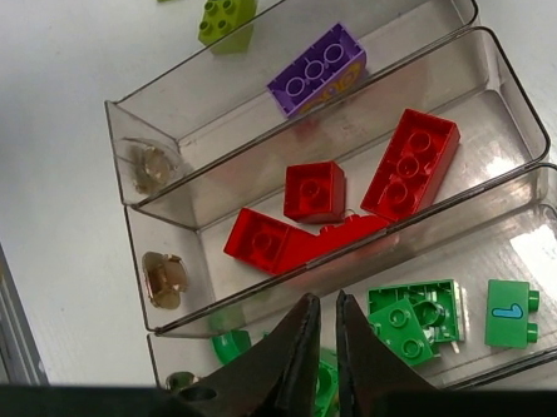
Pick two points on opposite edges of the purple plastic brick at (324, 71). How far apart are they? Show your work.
Physical span ≈ 6.4 cm
Edge pixels: (281, 110), (357, 43)
Apparent span = √((357 − 281)² + (110 − 43)²) = 101 px
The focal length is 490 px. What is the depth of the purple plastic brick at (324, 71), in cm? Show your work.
Distance = focal length × physical span ÷ apparent span = 490 × 6.4 ÷ 101 = 31.0 cm
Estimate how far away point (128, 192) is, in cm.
29.9
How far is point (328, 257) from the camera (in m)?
0.24
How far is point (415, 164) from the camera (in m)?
0.28
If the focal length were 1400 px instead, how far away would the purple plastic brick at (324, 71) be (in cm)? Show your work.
Distance = focal length × physical span ÷ apparent span = 1400 × 6.4 ÷ 101 = 88.7 cm
